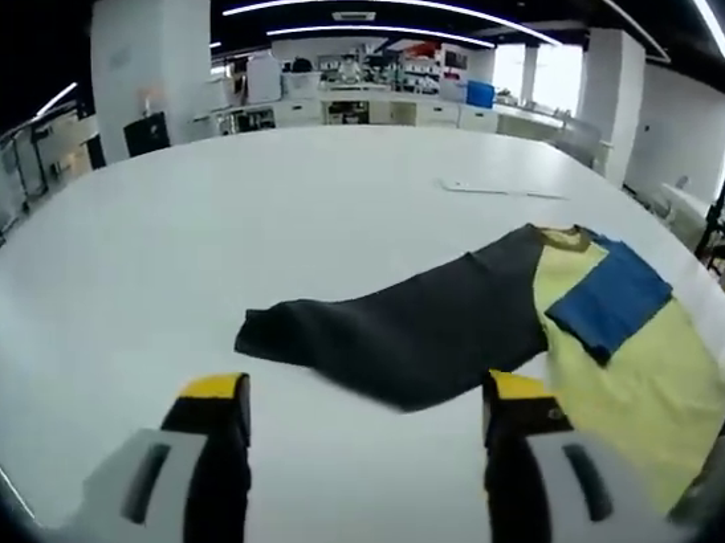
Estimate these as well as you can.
* **measured depth of the white table at (260, 213):** 39.6 cm
* **measured depth of the spot at pixel (239, 139):** 85.2 cm
* **measured depth of the spot at pixel (407, 333):** 22.4 cm
* **measured depth of the spot at pixel (573, 388):** 17.1 cm
* **measured depth of the spot at pixel (442, 32):** 429.7 cm
* **measured depth of the spot at pixel (225, 150):** 73.7 cm
* **the spot at pixel (573, 388) → the white table at (260, 213) length:** 44.3 cm
* **proximity winner the spot at pixel (178, 323) vs the spot at pixel (385, 367):** the spot at pixel (385, 367)
